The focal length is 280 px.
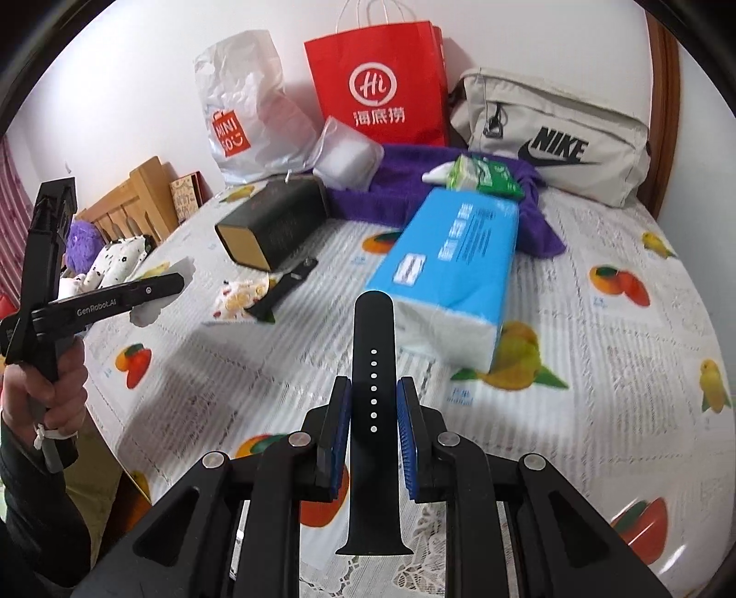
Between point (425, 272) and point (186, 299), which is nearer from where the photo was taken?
point (425, 272)

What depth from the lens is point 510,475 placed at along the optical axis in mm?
62

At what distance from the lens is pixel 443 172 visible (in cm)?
35.9

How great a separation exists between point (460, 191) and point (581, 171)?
0.270 m

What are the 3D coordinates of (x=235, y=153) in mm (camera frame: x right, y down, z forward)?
(-278, -319, 450)

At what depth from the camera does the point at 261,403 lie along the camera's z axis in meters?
0.192

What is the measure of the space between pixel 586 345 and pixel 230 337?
0.313 meters

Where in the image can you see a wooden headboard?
[134,203]

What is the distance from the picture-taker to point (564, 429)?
0.473 ft

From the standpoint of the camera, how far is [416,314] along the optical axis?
0.560ft

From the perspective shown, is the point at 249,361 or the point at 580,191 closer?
the point at 249,361

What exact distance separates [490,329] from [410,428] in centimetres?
9.1

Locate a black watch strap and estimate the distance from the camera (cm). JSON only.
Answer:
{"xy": [374, 364], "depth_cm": 12.8}

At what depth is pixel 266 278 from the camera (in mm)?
290

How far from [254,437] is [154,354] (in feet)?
0.579

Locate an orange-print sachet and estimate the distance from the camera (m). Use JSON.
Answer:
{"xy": [239, 297], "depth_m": 0.277}

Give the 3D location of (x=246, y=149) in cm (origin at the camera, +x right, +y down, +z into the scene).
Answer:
(-24.6, -31.5, 43.8)

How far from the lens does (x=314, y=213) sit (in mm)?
326

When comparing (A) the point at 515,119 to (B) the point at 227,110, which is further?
(B) the point at 227,110

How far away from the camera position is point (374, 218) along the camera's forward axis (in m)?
0.324
